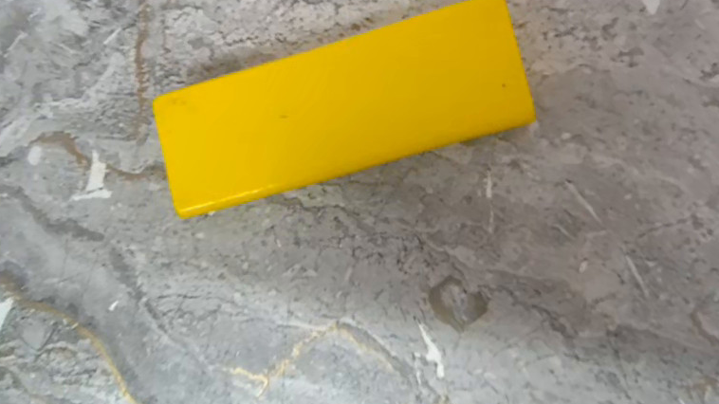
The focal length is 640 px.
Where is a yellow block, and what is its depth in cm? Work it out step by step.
Pixel: (421, 84)
Endpoints: (163, 154), (520, 55)
Apparent size = sqrt((520 - 163)**2 + (154 - 55)**2) = 370 px
Real size ~ 9.1 cm
Distance = focal length * real size / apparent size = 640 * 9.1 / 370 = 15.7 cm
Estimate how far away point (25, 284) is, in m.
0.181
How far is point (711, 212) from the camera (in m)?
0.154
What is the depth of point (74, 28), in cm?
18.4
